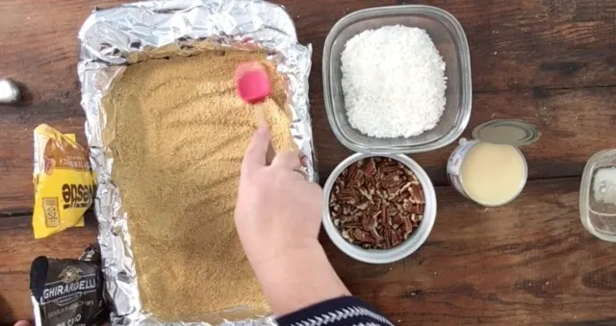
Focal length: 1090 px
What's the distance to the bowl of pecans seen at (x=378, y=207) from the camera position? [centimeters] Depth: 120.5 centimeters.
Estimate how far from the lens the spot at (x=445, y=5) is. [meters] It's roughly 1.214 meters from the lens.
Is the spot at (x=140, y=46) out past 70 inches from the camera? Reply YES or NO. NO
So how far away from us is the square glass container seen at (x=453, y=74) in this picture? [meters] Approximately 1.205 meters.
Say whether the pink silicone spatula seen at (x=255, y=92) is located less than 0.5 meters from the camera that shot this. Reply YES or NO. NO
